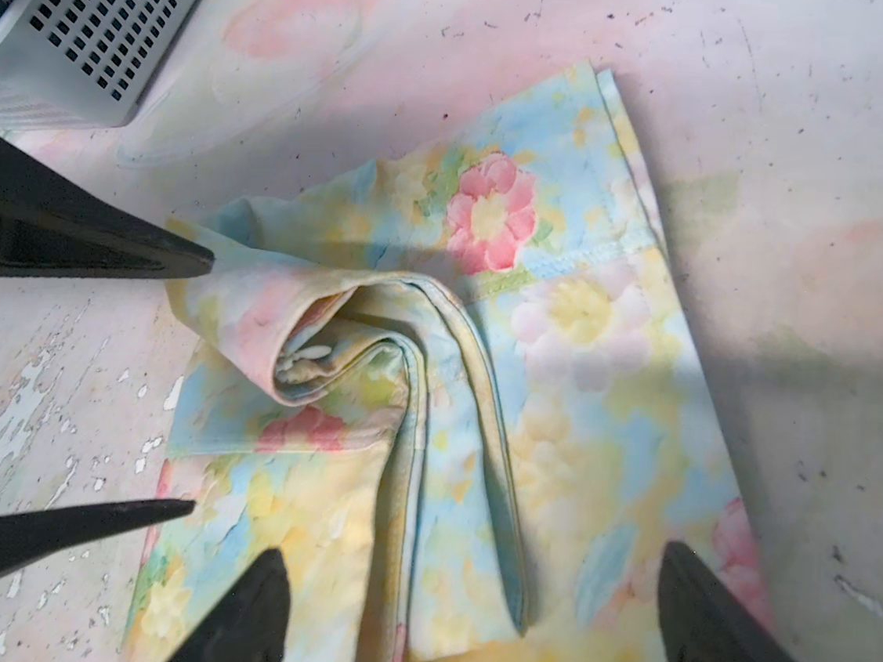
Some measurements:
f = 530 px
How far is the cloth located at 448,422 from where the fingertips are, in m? around 0.098 meters
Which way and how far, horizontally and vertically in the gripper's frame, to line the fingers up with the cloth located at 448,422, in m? 0.003 meters to the left / 0.046 meters down
